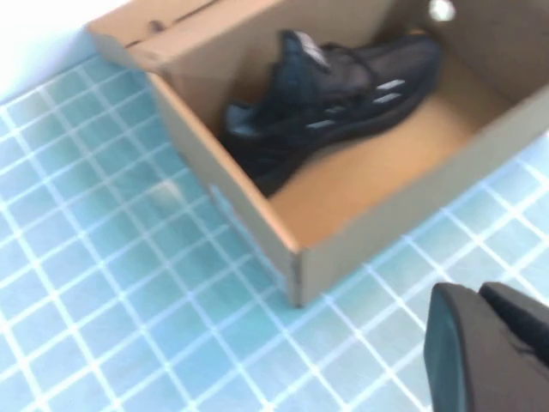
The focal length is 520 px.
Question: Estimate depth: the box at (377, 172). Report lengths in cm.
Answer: 52.2 centimetres.

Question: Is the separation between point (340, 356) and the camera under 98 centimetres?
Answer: Yes.

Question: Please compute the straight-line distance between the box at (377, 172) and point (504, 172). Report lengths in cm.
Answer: 12.2 centimetres.

